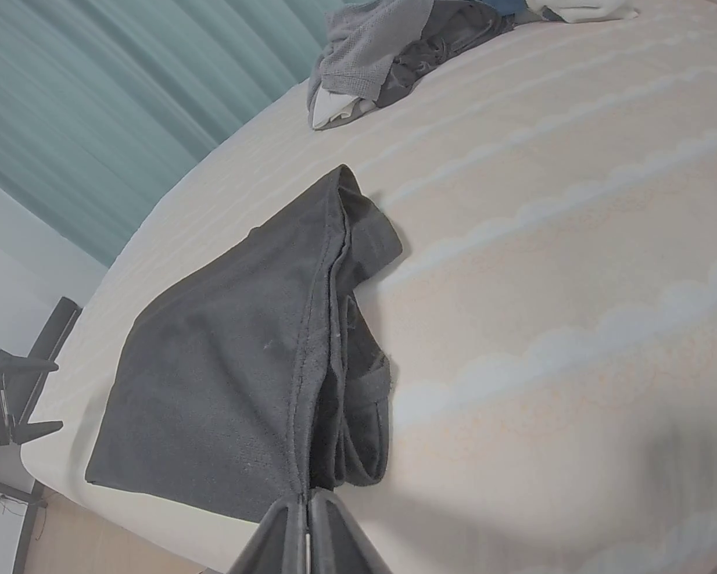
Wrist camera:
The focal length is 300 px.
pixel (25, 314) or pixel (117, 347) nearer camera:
pixel (117, 347)
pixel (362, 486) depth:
0.10m
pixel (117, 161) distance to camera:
1.52m
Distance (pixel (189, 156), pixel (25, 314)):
1.93m
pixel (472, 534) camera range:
0.08m
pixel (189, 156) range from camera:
1.60m
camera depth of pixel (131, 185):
1.66m
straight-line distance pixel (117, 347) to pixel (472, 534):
0.51m
